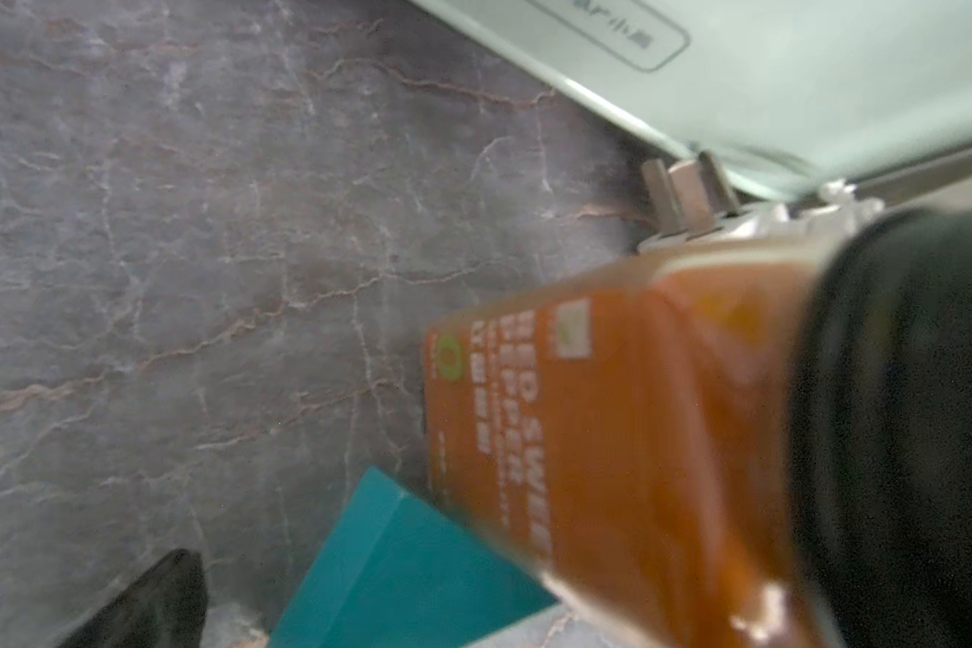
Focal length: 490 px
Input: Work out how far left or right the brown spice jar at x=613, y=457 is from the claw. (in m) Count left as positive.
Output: -0.019
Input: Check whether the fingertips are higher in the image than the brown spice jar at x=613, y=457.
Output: no
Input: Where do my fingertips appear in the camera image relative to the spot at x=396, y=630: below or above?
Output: above
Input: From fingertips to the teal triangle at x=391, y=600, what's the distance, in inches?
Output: 0.5
